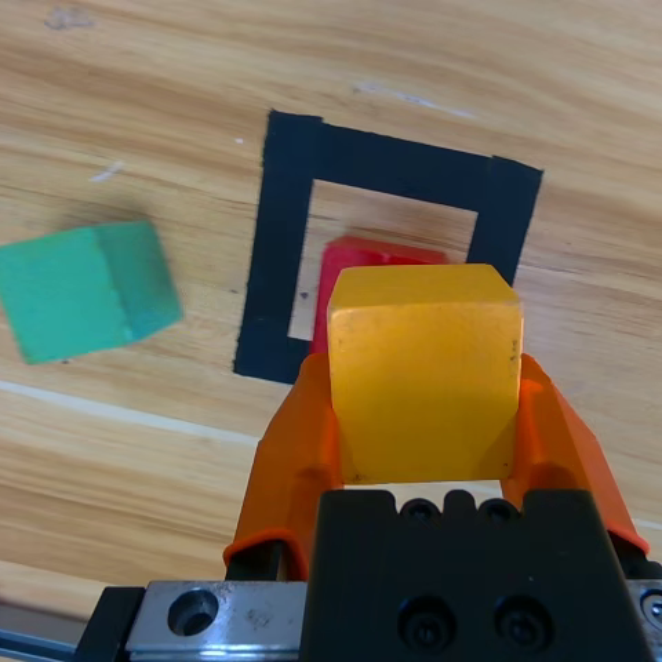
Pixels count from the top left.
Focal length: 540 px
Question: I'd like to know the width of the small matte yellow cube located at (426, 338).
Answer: About 0.038 m.

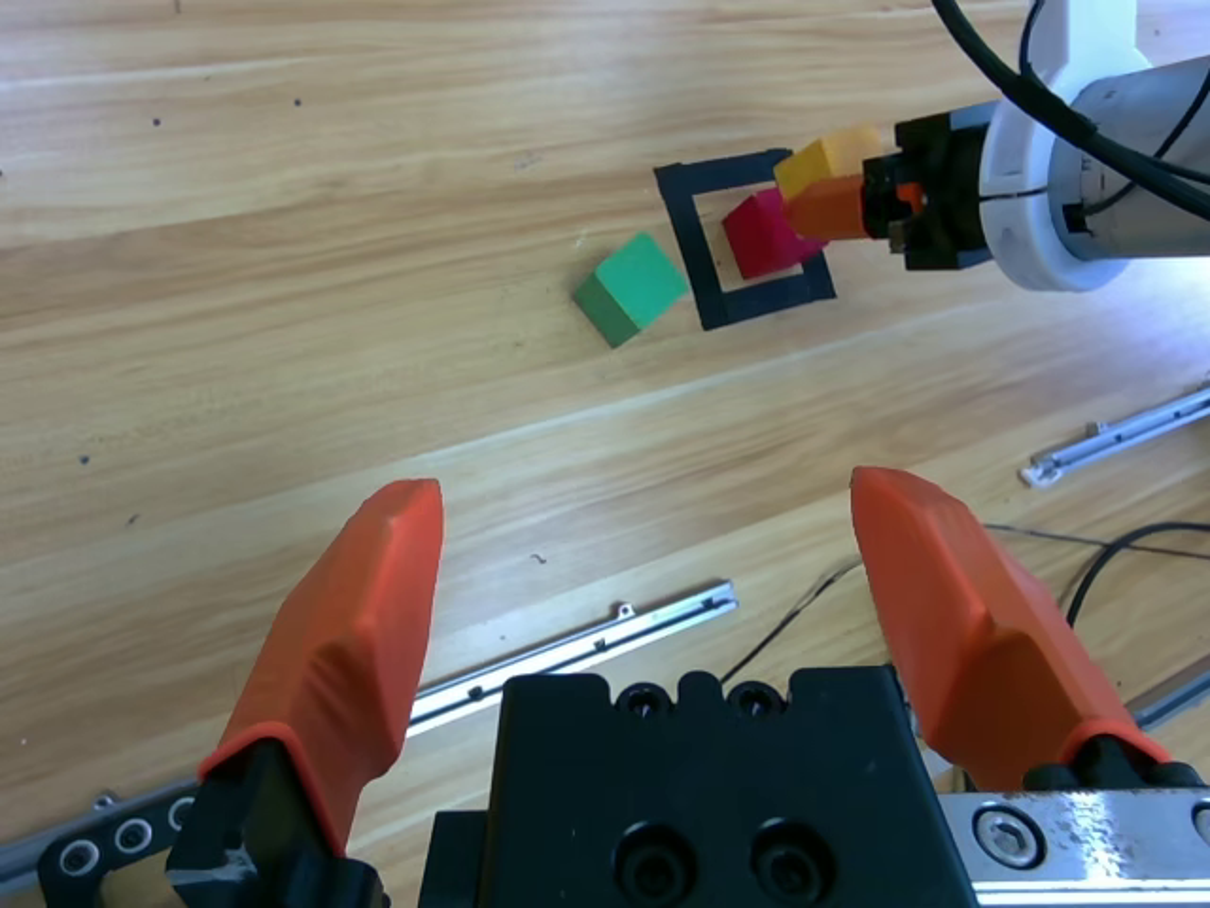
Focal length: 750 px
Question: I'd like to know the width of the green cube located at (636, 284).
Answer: About 0.053 m.

